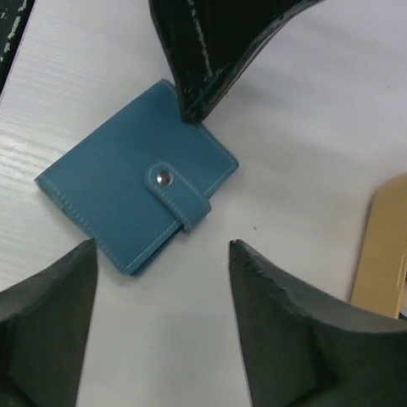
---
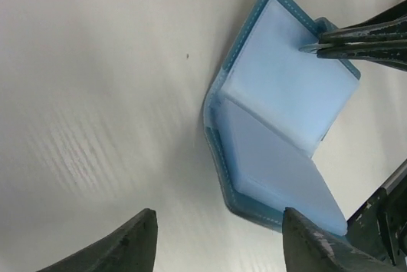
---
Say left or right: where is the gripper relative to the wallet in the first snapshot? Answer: right
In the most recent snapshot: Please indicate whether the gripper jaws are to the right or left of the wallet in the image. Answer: left
